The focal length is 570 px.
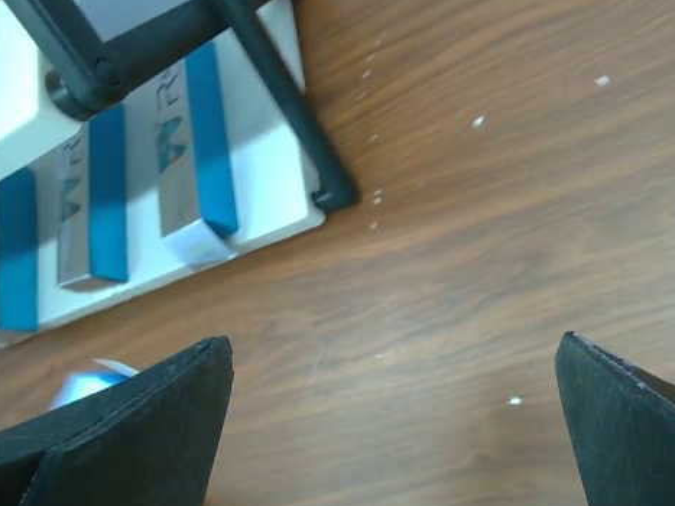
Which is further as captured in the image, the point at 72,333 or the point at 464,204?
the point at 72,333

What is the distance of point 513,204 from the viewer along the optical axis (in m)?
0.37

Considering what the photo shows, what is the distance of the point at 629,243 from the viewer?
328mm

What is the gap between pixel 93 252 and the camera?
51.7 centimetres

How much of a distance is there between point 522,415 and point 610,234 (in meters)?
0.13

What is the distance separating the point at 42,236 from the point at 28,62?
40.1 centimetres

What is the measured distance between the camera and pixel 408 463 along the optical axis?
38.5 centimetres

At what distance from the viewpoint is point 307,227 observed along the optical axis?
17.89 inches

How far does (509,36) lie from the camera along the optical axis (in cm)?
39.6

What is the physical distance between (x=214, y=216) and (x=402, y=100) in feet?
0.56

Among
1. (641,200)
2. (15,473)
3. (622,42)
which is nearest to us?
(15,473)

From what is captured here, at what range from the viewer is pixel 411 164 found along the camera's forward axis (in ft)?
1.39

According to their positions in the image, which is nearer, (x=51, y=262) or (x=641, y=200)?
(x=641, y=200)

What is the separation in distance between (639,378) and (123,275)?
1.646 ft

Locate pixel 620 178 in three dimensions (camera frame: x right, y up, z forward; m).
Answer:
(0.175, 0.046, 0.337)

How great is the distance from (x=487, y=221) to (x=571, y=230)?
0.06m

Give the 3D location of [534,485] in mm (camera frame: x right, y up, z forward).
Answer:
(122, -144, 335)

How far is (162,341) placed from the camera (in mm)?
544

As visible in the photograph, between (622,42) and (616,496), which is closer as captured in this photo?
(616,496)

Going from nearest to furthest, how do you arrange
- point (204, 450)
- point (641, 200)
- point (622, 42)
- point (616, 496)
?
point (616, 496)
point (204, 450)
point (641, 200)
point (622, 42)

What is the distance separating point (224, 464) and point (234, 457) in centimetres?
1.3

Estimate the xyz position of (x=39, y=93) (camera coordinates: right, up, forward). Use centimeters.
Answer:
(-13.2, 7.1, 27.0)

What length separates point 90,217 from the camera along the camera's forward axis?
524 millimetres
